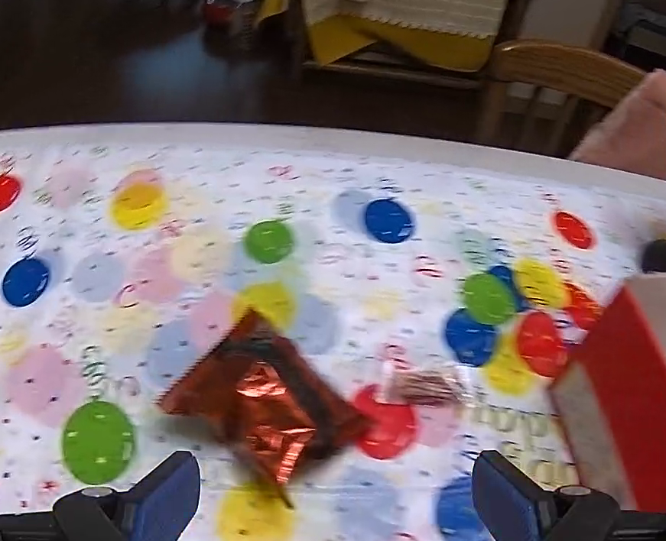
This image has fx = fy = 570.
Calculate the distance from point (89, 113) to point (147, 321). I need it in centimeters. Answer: 171.3
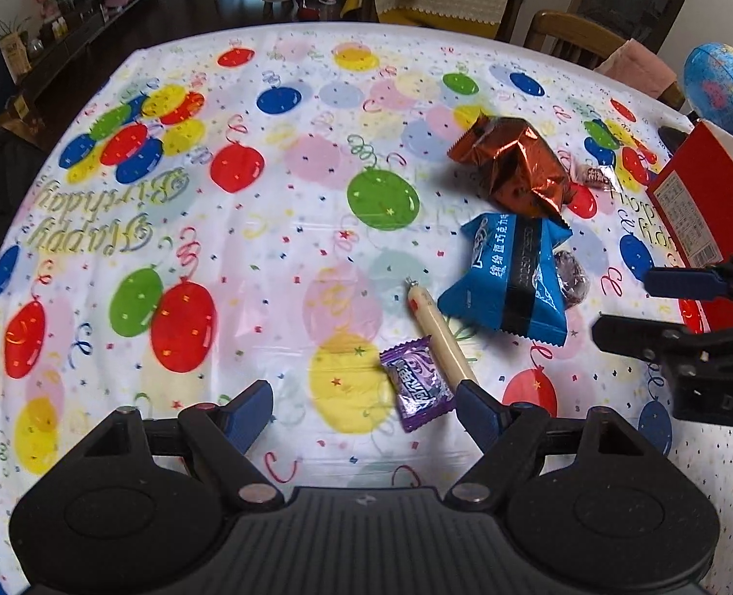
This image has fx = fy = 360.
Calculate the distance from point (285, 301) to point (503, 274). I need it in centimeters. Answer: 11.3
